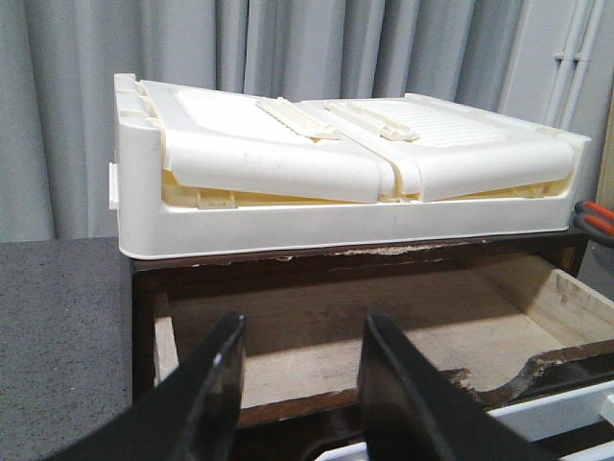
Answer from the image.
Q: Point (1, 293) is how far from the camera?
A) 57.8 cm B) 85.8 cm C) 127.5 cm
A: A)
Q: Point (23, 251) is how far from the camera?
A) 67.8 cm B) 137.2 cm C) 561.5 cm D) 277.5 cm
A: A)
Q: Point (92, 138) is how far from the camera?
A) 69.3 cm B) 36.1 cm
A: A)
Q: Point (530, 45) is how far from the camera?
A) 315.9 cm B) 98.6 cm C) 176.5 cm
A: B)
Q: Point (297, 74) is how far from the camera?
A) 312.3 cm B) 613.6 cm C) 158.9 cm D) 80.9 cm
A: D)
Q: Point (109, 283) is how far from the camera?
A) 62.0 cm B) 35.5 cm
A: A)
